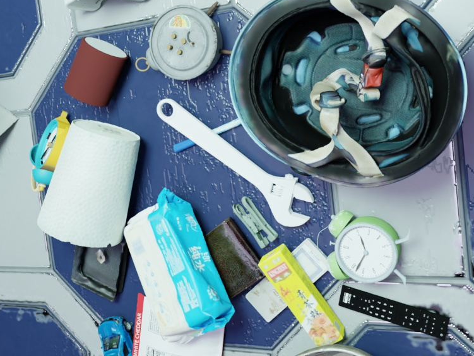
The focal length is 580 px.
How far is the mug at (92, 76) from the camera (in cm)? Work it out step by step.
Opposite edges: (107, 41), (80, 101)
Actual size ≈ 10.1 cm
Apparent size = √((107 − 80)² + (101 − 41)²) = 66 px
Depth = focal length × actual size ÷ apparent size = 580 × 10.1 ÷ 66 = 88.8 cm
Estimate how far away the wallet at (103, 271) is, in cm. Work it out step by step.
Opposite edges: (112, 246), (112, 301)
Actual size ≈ 8.9 cm
Apparent size = 301 − 246 = 55 px
Depth = focal length × actual size ÷ apparent size = 580 × 8.9 ÷ 55 = 93.9 cm
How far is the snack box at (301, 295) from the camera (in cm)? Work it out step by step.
Opposite edges: (269, 251), (336, 343)
Actual size ≈ 15.6 cm
Apparent size = √((336 − 269)² + (343 − 251)²) = 114 px
Depth = focal length × actual size ÷ apparent size = 580 × 15.6 ÷ 114 = 79.4 cm
